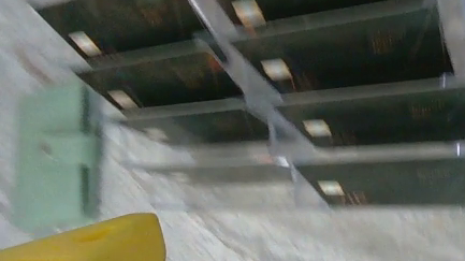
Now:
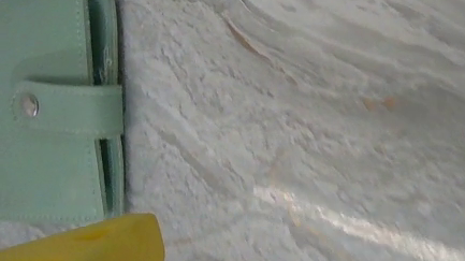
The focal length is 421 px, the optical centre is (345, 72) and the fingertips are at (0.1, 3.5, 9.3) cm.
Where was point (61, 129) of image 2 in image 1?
[61, 162]
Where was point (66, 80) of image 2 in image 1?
[65, 131]
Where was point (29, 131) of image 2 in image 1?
[43, 166]
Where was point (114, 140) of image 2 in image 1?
[92, 169]
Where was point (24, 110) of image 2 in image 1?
[42, 152]
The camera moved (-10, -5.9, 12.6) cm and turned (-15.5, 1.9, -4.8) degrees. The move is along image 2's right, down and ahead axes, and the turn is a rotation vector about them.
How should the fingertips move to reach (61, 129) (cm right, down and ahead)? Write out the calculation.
In image 1: (61, 162)
Lens distortion: small
With the camera's turn undone = (61, 162) rotated by (15.5, -1.9, 4.8) degrees = (42, 23)
Parallax in y = 23 − 129 = -106 px
Pixels from centre = 23 − 72 = -49 px
Depth = (focal length × move down − pixels from centre × move ahead) ÷ parallax = (421 × (-5.9) − (-49) × 12.6) ÷ (-106) = (-2483.9 − (-617.4)) ÷ (-106) = -1866.5 ÷ (-106) = 17.6 cm
Right of the camera = (x − centre x) × depth ÷ focal length = (61 − 345) × 17.6 ÷ 421 = -11.9 cm
Down from the camera = (y − centre y) × depth ÷ focal length = (129 − 72) × 17.6 ÷ 421 = 2.4 cm
From the fingertips = (right, down, depth) − fingertips = (-11.9, 2.4, 17.6) − (0.1, 3.5, 9.3) = (-12.0, -1.1, 8.3) cm
Would the fingertips close on that exact spot? no
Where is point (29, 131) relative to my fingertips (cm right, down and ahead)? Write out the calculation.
In image 1: (43, 166)
Lens distortion: small
With the camera's turn undone = (43, 166) rotated by (15.5, -1.9, 4.8) degrees = (24, 25)
Parallax in y = 25 − 131 = -106 px
Pixels from centre = 25 − 72 = -47 px
Depth = (focal length × move down − pixels from centre × move ahead) ÷ parallax = (421 × (-5.9) − (-47) × 12.6) ÷ (-106) = (-2483.9 − (-592.2)) ÷ (-106) = -1891.7 ÷ (-106) = 17.8 cm
Right of the camera = (x − centre x) × depth ÷ focal length = (29 − 345) × 17.8 ÷ 421 = -13.4 cm
Down from the camera = (y − centre y) × depth ÷ focal length = (131 − 72) × 17.8 ÷ 421 = 2.5 cm
From the fingertips = (right, down, depth) − fingertips = (-13.4, 2.5, 17.8) − (0.1, 3.5, 9.3) = (-13.5, -1.0, 8.5) cm
Would the fingertips close on that exact spot? no
